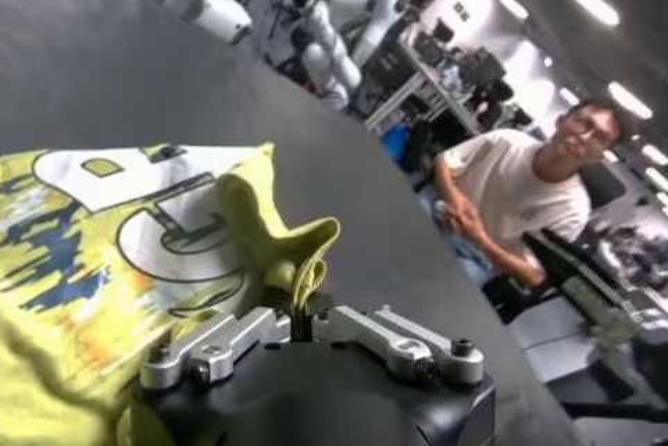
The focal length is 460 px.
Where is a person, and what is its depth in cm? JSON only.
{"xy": [521, 200], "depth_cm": 152.9}
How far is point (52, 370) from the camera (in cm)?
17.5
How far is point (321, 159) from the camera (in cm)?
55.7
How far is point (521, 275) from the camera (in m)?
1.528
